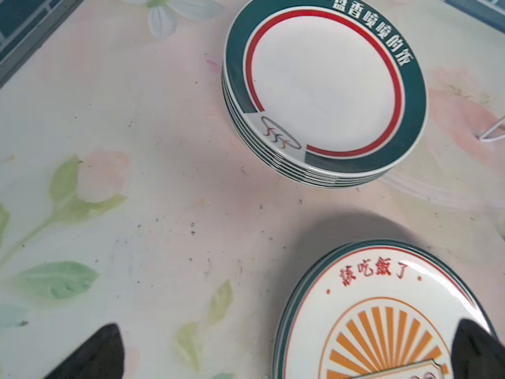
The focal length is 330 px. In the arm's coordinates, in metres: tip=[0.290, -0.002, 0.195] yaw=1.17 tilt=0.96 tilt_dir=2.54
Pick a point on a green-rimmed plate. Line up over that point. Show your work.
Green-rimmed plate: pixel (322, 70)
Going straight down, the gripper lands at: (214, 330)
Gap right in the picture ≈ 0.088 m
Gap up in the picture ≈ 0.220 m
Picture right, in the arm's axes = (cos(yaw), sin(yaw)) = (cos(1.17), sin(1.17)) = (0.390, 0.921)
Picture up, in the arm's axes = (-sin(yaw), cos(yaw)) = (-0.921, 0.390)
Move = gap right × picture right + gap up × picture up = 0.088 × (0.390, 0.921) + 0.220 × (-0.921, 0.390) = (-0.168, 0.167) m
Goal = tip + move = (0.290, -0.002) + (-0.168, 0.167) = (0.122, 0.165) m
Distance to move = √((-0.168)² + 0.167²) = 0.237 m
Already lined up (within 0.02 m)? 0.237 ≥ 0.02, so no
